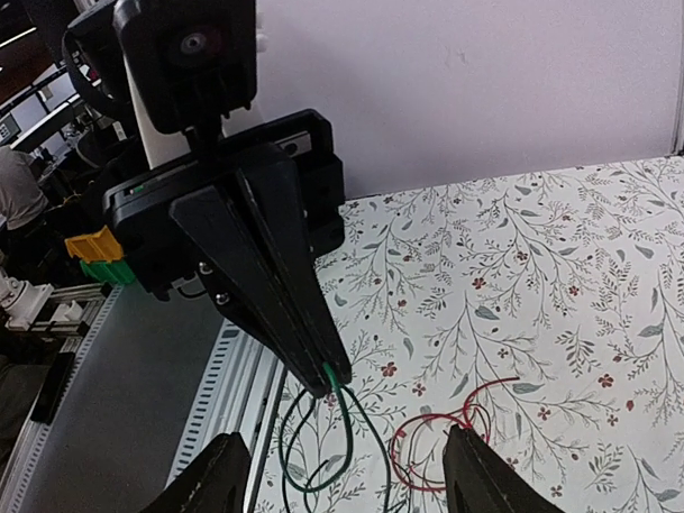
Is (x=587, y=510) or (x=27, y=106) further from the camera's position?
(x=27, y=106)

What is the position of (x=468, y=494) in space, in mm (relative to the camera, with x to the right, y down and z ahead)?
(32, 59, 79)

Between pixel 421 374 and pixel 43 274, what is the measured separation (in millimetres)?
3242

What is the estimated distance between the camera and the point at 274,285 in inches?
4.68

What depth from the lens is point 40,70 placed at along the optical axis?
130.98 inches

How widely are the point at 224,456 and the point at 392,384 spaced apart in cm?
35.8

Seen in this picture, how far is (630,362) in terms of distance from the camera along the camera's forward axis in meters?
0.326

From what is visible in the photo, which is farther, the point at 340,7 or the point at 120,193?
the point at 340,7

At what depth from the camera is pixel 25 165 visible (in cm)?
199.8

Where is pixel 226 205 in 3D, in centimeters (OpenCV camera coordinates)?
(-3.9, -1.7, 12.4)

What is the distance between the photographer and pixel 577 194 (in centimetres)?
52.6

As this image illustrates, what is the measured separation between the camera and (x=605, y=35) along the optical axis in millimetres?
453

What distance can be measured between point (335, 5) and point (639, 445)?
70.1 centimetres

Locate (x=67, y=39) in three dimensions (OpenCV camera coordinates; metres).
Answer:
(-0.133, -0.105, 0.132)

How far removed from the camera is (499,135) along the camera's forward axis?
62.8 centimetres

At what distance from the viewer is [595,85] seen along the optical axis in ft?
1.699

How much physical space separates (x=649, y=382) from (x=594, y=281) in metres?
0.152

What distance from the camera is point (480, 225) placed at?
551 millimetres

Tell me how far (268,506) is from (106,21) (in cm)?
43.7

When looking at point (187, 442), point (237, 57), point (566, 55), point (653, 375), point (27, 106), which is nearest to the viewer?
point (237, 57)

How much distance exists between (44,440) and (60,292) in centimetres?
46.5

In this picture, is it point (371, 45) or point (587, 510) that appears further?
point (371, 45)

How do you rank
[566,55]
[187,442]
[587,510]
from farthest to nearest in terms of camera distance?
[566,55]
[187,442]
[587,510]
